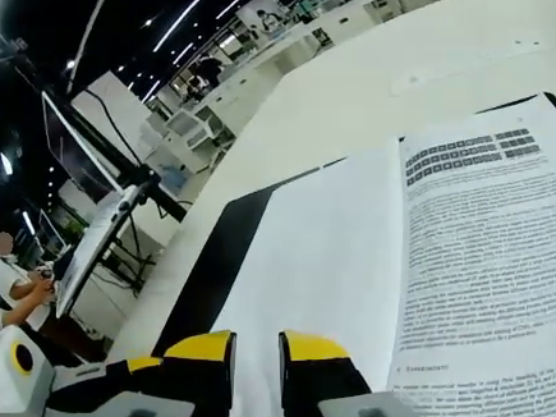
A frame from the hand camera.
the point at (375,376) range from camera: 0.13m
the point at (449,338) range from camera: 0.11m
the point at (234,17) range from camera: 4.89m
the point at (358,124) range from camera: 0.35m
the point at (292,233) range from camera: 0.28m
